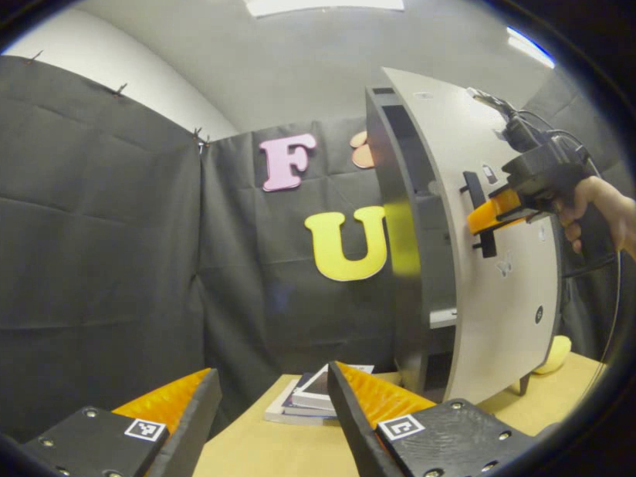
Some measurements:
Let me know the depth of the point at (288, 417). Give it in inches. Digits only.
19.8

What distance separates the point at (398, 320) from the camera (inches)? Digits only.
27.7

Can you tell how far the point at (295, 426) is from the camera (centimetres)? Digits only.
49.5

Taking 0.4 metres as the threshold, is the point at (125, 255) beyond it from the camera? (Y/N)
Y

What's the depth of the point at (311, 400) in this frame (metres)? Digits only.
0.506

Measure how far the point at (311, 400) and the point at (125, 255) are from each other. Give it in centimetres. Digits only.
78.4

